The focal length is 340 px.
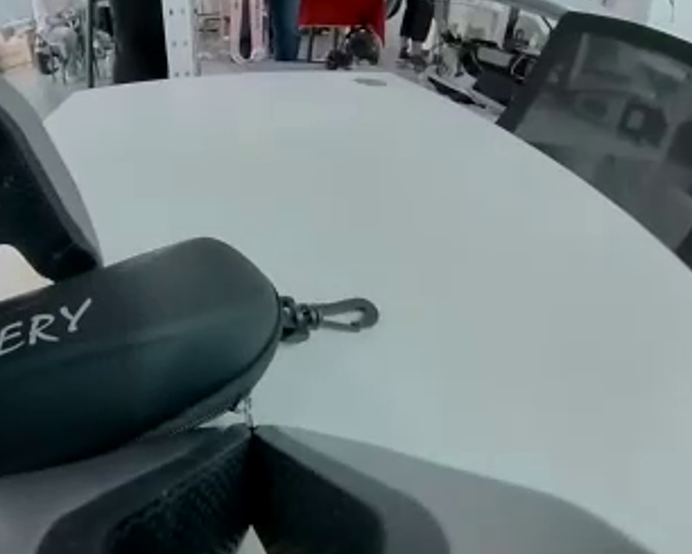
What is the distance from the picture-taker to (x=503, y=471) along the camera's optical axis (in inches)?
5.18

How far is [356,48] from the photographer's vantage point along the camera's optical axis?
8.861 ft

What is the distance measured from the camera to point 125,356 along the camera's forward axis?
2.99 inches

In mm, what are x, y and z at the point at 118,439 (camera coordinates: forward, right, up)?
(73, -58, -45)

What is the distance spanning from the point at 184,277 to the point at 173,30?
2.203 feet

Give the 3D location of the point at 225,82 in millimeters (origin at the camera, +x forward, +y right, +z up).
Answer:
(488, -186, 325)

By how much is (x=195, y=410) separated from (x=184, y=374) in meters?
0.011

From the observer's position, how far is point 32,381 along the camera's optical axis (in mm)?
63

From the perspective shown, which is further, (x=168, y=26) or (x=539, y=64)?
(x=539, y=64)

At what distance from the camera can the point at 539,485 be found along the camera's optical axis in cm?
13.6

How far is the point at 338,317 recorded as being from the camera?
6.87 inches

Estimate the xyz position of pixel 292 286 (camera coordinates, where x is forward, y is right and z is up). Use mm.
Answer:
(185, -29, -5)

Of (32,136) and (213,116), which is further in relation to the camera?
(213,116)

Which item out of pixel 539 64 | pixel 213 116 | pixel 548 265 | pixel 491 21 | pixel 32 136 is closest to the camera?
pixel 32 136

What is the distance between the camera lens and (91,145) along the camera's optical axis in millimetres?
277

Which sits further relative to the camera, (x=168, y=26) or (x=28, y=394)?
(x=168, y=26)

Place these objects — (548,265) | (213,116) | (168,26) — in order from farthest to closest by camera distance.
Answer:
1. (168,26)
2. (213,116)
3. (548,265)

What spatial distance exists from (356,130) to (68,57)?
134.49 inches

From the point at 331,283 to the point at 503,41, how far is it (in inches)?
182.49

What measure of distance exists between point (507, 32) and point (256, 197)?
4.587 meters

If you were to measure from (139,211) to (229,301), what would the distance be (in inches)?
6.51

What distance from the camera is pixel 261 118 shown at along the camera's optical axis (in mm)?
368

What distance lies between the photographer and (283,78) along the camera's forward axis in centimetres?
53.4
